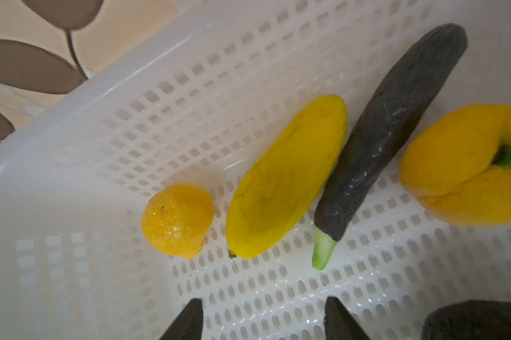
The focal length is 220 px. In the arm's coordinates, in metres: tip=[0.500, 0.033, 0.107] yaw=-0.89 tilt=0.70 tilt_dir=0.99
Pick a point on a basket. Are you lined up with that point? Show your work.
Basket: at (42, 204)
Where the gripper would land if it went straight down: (288, 273)
Gap right in the image ≈ -0.157 m
Gap up in the image ≈ 0.048 m
Image right, in the arm's axes = (cos(yaw), sin(yaw)) = (cos(-0.89), sin(-0.89)) = (0.629, -0.777)
Image up, in the arm's axes = (-sin(yaw), cos(yaw)) = (0.777, 0.629)
Move = gap right · image right + gap up · image up = -0.157 · (0.629, -0.777) + 0.048 · (0.777, 0.629) = (-0.061, 0.152) m
Goal = tip + move = (0.500, 0.033) + (-0.061, 0.152) = (0.439, 0.185) m
Distance to move = √((-0.061)² + 0.152²) = 0.164 m
Lined up (within 0.02 m)? 0.164 ≥ 0.02, so no
